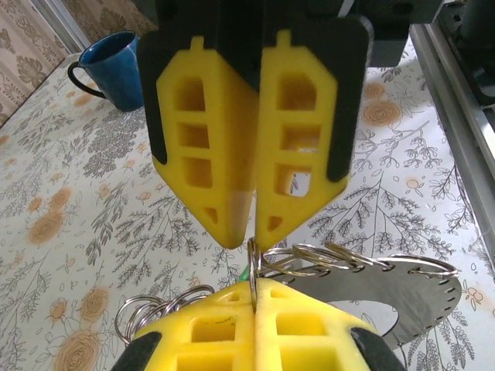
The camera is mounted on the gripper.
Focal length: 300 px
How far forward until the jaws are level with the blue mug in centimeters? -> 35.6
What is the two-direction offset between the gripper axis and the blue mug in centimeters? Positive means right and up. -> (-18.9, 4.8)
